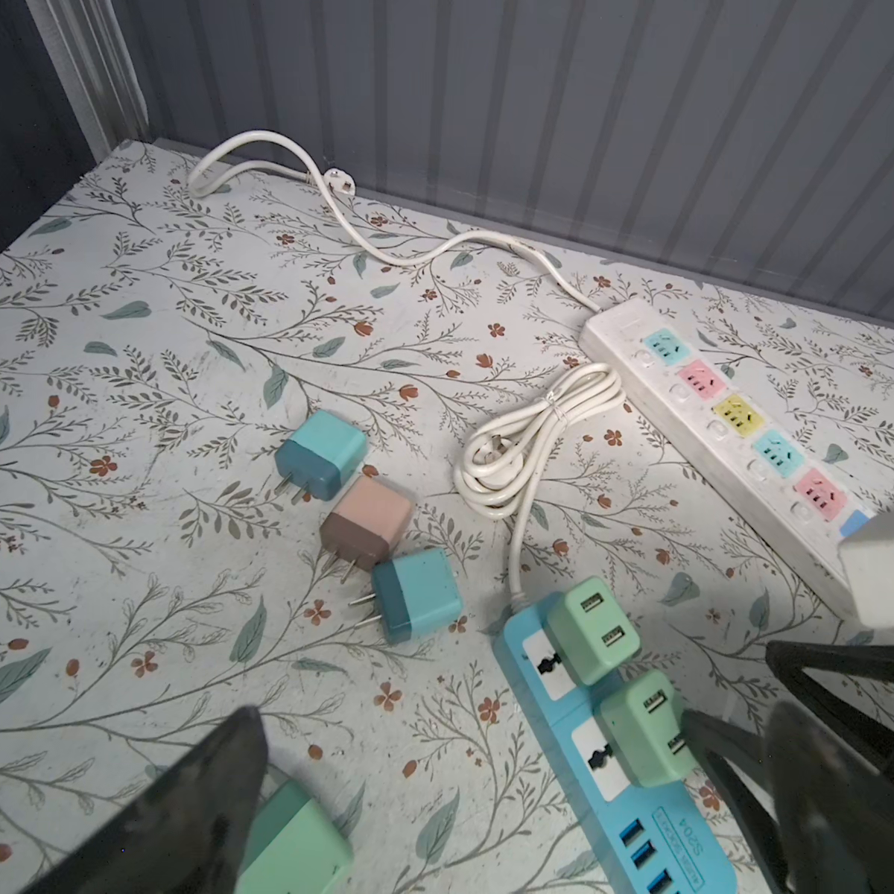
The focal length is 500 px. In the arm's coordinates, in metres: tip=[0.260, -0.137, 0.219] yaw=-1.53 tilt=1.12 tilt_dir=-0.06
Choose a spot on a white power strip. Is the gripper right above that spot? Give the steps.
White power strip: at (804, 510)
Spot straight below the gripper: (427, 812)
Error right in the image ~ 0.262 m
Error up in the image ~ 0.174 m
Image right, in the arm's axes = (cos(yaw), sin(yaw)) = (cos(-1.53), sin(-1.53)) = (0.041, -0.999)
Image up, in the arm's axes = (-sin(yaw), cos(yaw)) = (0.999, 0.041)
Move = error right * image right + error up * image up = 0.262 * (0.041, -0.999) + 0.174 * (0.999, 0.041) = (0.185, -0.255) m
Goal = tip + move = (0.260, -0.137) + (0.185, -0.255) = (0.445, -0.392) m
Length of the move = sqrt(0.185**2 + (-0.255)**2) = 0.315 m
Lined up (within 0.02 m)? 0.315 >= 0.02, so no
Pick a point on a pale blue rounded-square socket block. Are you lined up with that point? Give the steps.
Pale blue rounded-square socket block: at (322, 454)
Spot straight below the gripper: (427, 812)
Error right in the image ~ -0.087 m
Error up in the image ~ 0.178 m
Image right, in the arm's axes = (cos(yaw), sin(yaw)) = (cos(-1.53), sin(-1.53)) = (0.041, -0.999)
Image up, in the arm's axes = (-sin(yaw), cos(yaw)) = (0.999, 0.041)
Move = error right * image right + error up * image up = -0.087 * (0.041, -0.999) + 0.178 * (0.999, 0.041) = (0.174, 0.094) m
Goal = tip + move = (0.260, -0.137) + (0.174, 0.094) = (0.434, -0.043) m
Length of the move = sqrt(0.174**2 + 0.094**2) = 0.198 m
Lined up (within 0.02 m)? 0.198 >= 0.02, so no
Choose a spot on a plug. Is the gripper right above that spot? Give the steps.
Plug: at (640, 715)
Spot straight below the gripper: (427, 812)
Error right in the image ~ 0.089 m
Error up in the image ~ 0.030 m
Image right, in the arm's axes = (cos(yaw), sin(yaw)) = (cos(-1.53), sin(-1.53)) = (0.041, -0.999)
Image up, in the arm's axes = (-sin(yaw), cos(yaw)) = (0.999, 0.041)
Move = error right * image right + error up * image up = 0.089 * (0.041, -0.999) + 0.030 * (0.999, 0.041) = (0.034, -0.088) m
Goal = tip + move = (0.260, -0.137) + (0.034, -0.088) = (0.294, -0.225) m
Length of the move = sqrt(0.034**2 + (-0.088)**2) = 0.094 m
Lined up (within 0.02 m)? 0.094 >= 0.02, so no
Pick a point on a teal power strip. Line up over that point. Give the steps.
Teal power strip: at (644, 827)
Spot straight below the gripper: (427, 812)
Error right in the image ~ 0.106 m
Error up in the image ~ -0.007 m
Image right, in the arm's axes = (cos(yaw), sin(yaw)) = (cos(-1.53), sin(-1.53)) = (0.041, -0.999)
Image up, in the arm's axes = (-sin(yaw), cos(yaw)) = (0.999, 0.041)
Move = error right * image right + error up * image up = 0.106 * (0.041, -0.999) + (-0.007) * (0.999, 0.041) = (-0.003, -0.106) m
Goal = tip + move = (0.260, -0.137) + (-0.003, -0.106) = (0.257, -0.243) m
Length of the move = sqrt((-0.003)**2 + (-0.106)**2) = 0.106 m
Lined up before moving (within 0.02 m)? 0.106 >= 0.02, so no
